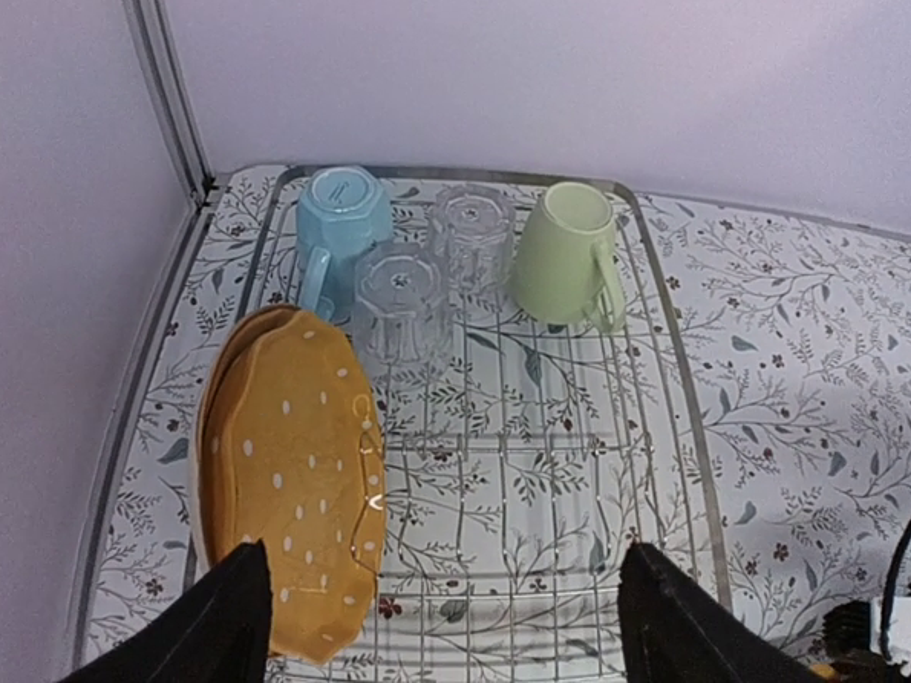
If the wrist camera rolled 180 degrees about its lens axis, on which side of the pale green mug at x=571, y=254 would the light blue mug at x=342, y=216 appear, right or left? Right.
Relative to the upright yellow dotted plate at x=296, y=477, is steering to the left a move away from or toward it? Toward.
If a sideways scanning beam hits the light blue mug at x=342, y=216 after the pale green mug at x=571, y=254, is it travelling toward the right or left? Left.
